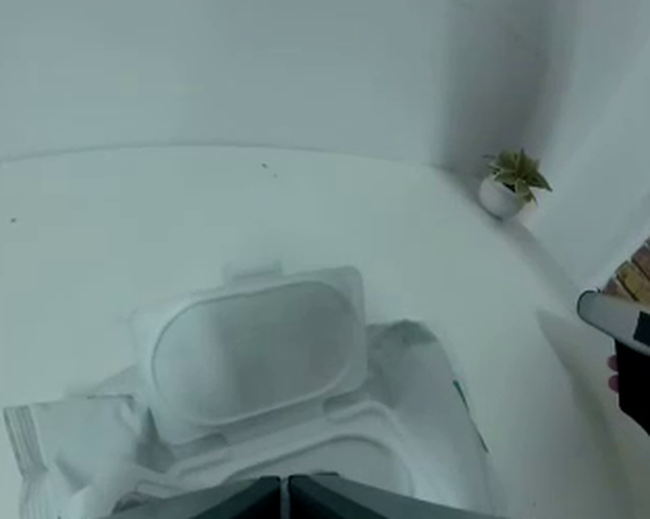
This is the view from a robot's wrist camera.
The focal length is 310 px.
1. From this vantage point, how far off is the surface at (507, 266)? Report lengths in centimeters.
32.5 cm or so.
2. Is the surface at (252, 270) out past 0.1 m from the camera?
yes
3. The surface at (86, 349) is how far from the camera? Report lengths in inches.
Approximately 4.9 in.
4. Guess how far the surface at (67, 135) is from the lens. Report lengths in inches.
The surface at (67, 135) sits about 8.8 in away.
